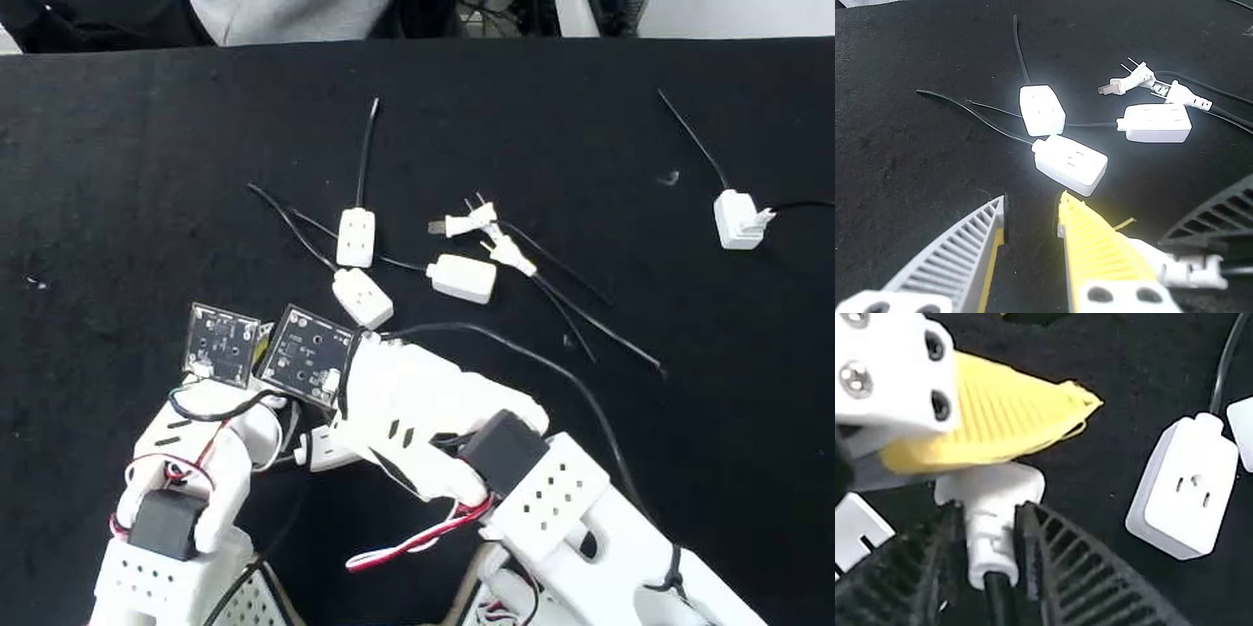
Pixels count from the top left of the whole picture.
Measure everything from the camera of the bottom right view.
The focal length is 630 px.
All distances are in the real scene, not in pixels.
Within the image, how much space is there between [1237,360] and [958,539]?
188 millimetres

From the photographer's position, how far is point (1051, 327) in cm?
24.7

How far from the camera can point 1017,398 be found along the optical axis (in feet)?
0.429

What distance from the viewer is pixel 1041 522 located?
0.123 m

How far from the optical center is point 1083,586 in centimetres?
10.2

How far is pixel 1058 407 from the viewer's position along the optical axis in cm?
13.9

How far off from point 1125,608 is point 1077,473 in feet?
0.473

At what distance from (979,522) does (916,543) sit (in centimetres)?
1.8

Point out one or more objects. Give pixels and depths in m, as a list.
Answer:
- white plug [993,486]: 0.136 m

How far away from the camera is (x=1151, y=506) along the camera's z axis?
225mm

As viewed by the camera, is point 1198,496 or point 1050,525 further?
point 1198,496

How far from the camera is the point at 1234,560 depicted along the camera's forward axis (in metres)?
0.254

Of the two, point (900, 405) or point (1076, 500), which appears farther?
point (1076, 500)

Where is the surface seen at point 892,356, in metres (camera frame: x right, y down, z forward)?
(-0.022, -0.017, 0.092)

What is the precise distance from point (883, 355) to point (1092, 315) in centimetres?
17.5

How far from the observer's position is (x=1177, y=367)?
0.857 ft

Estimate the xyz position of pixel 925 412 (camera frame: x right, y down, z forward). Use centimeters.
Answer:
(-1.8, -0.9, 9.6)

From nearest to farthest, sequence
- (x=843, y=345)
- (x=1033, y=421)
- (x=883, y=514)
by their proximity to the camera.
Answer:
(x=843, y=345)
(x=1033, y=421)
(x=883, y=514)
